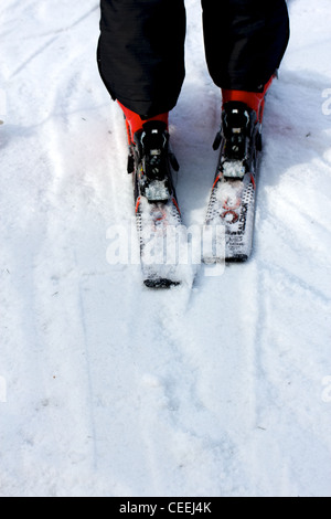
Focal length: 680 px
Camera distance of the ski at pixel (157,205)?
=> 2.02 metres from the camera.
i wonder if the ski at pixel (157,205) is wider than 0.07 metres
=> yes
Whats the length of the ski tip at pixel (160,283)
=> Probably 0.10 metres.
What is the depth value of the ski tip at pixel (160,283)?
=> The ski tip at pixel (160,283) sits about 1.89 metres away.
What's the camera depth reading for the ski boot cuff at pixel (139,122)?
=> That's 2.04 metres.
